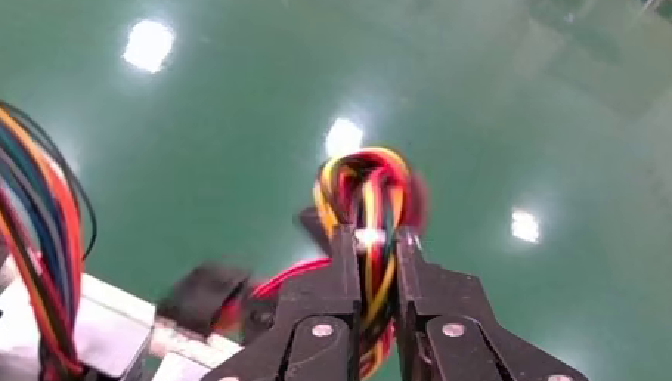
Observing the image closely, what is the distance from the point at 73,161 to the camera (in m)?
1.605

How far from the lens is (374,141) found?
86.13 inches

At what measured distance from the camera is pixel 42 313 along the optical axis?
21.1 cm

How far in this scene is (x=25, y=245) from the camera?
0.204 m

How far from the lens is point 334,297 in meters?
0.124

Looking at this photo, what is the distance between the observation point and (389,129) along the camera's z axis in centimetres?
226.7

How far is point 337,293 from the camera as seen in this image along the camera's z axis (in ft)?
0.413

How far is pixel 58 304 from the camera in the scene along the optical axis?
0.211m
